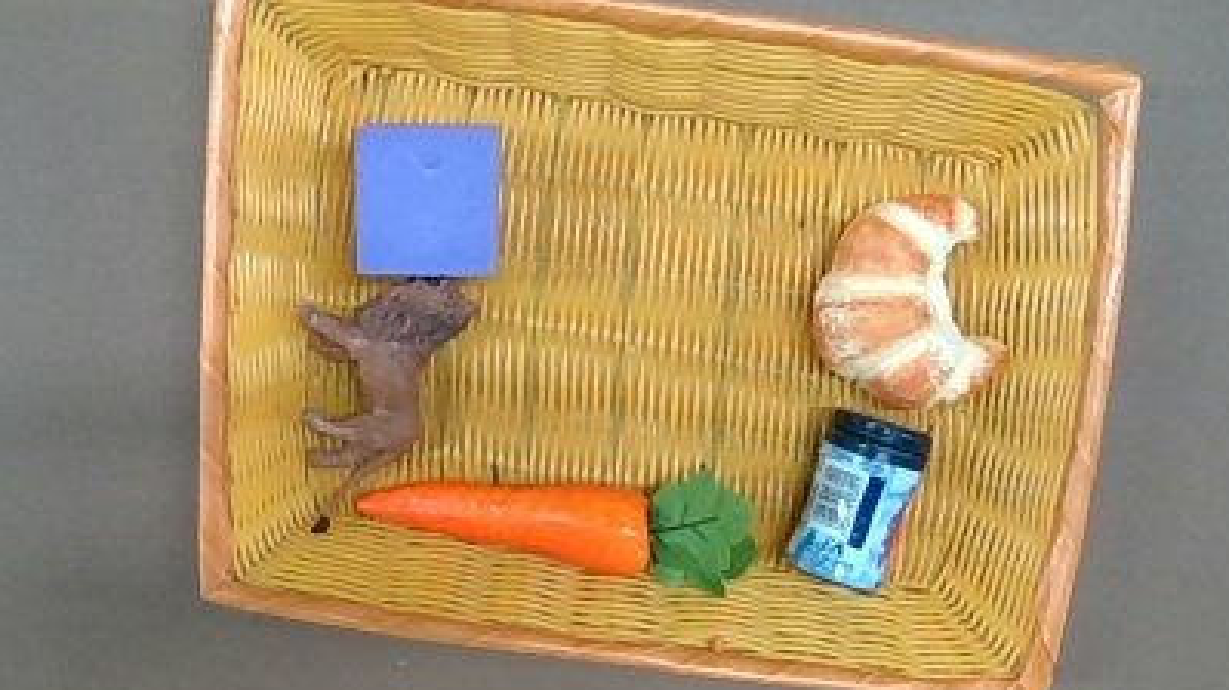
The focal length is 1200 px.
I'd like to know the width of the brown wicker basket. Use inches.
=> 15.6 inches
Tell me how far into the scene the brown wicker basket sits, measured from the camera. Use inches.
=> 22.2 inches
